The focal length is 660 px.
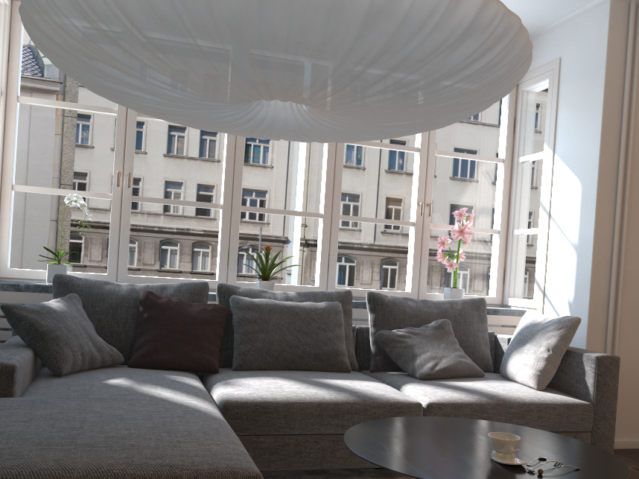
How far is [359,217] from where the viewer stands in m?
4.61

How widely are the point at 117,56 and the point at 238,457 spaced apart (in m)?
1.16

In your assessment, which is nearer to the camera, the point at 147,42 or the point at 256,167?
the point at 147,42

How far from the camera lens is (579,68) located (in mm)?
4310

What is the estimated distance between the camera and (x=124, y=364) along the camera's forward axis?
3399mm

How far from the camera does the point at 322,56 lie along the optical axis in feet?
5.10

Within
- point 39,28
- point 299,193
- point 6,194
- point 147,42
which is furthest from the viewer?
point 299,193

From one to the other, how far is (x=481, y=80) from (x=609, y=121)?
267 centimetres

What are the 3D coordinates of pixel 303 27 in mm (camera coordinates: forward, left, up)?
(1462, 35, 458)

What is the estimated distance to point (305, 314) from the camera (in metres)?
3.66

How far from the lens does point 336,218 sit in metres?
4.55

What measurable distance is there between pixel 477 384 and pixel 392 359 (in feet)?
1.62

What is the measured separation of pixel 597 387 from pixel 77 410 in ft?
8.24

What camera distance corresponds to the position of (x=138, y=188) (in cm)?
5874

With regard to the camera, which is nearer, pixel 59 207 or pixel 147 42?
pixel 147 42

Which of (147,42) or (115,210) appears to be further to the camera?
(115,210)

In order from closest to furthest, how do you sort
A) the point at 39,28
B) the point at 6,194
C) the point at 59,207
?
the point at 39,28 < the point at 6,194 < the point at 59,207

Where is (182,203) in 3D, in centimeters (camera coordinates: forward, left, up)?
(427, 88, 23)

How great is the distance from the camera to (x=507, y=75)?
1817 mm

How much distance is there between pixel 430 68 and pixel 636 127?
9.92ft

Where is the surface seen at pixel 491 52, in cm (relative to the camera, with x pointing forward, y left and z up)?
(166, -43, 46)

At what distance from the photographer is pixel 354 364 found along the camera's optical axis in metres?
3.78

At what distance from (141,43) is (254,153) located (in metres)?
57.6
